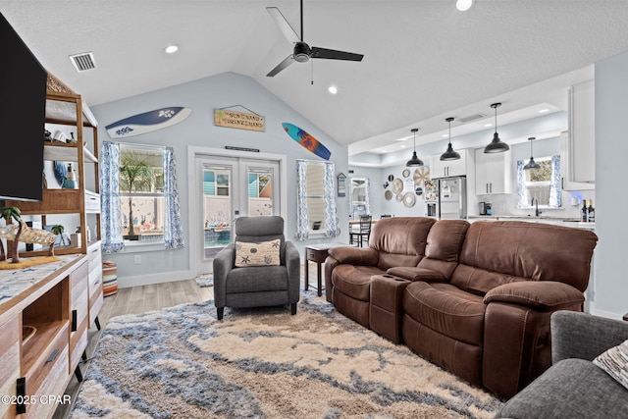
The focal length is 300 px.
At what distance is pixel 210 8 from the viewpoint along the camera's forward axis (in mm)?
3129

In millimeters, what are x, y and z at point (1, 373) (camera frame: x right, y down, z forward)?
(-982, 515, 956)

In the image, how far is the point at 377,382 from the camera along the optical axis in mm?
1894

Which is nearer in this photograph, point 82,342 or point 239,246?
point 82,342

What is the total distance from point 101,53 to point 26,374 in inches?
118

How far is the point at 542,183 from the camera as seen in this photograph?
6086mm

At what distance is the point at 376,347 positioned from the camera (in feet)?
7.71

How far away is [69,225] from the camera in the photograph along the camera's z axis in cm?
332

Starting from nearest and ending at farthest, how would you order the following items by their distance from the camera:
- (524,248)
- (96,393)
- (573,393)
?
1. (573,393)
2. (96,393)
3. (524,248)

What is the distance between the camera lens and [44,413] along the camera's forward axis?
127 cm

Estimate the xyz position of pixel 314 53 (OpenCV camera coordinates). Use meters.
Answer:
(0.00, -1.42, 2.77)

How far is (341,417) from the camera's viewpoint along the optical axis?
159 centimetres

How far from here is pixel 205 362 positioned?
85.3 inches

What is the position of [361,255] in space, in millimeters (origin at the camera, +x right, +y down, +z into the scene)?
(521, 505, 3332)

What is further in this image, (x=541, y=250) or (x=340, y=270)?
(x=340, y=270)

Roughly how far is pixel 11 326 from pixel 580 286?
2803 mm

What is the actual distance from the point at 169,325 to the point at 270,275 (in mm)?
1036

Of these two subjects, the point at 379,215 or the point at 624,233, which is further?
the point at 379,215

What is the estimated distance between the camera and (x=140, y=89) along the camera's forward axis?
4.29 meters

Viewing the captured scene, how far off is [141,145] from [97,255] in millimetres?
2245

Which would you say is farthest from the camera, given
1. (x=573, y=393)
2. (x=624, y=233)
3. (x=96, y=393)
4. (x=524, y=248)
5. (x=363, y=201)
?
(x=363, y=201)

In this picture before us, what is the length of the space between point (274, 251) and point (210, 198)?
2.30 metres

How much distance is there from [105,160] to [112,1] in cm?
238
